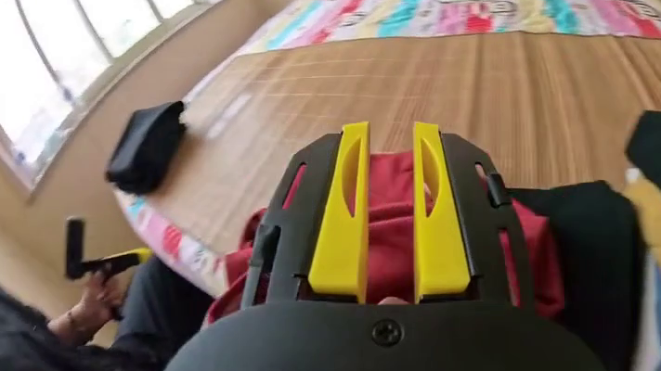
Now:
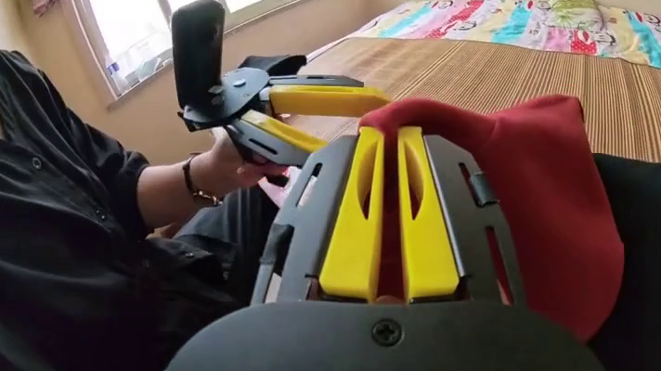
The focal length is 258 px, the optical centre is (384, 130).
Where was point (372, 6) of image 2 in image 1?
[263, 10]
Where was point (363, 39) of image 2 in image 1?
[250, 56]
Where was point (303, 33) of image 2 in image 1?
[194, 59]
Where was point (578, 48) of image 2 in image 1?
[473, 26]
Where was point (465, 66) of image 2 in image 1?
[346, 75]
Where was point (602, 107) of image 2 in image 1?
[497, 99]
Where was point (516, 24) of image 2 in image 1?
[407, 7]
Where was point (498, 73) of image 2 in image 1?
[379, 79]
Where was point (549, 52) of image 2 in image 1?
[439, 37]
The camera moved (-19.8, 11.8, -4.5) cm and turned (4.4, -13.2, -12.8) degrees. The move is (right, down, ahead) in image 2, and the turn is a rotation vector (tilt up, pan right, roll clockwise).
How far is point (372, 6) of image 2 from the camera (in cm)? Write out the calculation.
In image 1: (263, 10)
Lens distortion: too large to triangulate
Depth by eye ≈ 233.2 cm
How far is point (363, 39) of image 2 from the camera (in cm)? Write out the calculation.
In image 1: (250, 56)
Lens distortion: too large to triangulate
Depth by eye ≈ 150.4 cm
